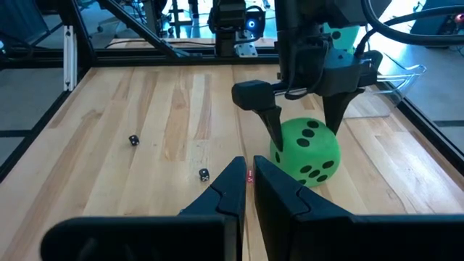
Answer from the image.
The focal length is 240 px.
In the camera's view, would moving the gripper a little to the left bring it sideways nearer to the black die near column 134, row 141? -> Yes
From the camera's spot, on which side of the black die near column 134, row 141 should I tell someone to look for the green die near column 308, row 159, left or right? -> Right
